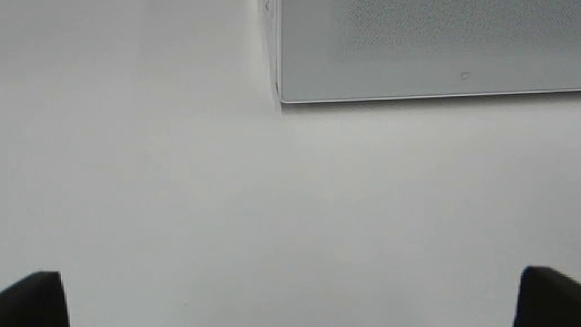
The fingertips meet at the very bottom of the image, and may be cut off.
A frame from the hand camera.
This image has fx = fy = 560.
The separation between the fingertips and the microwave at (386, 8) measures 0.351 m.
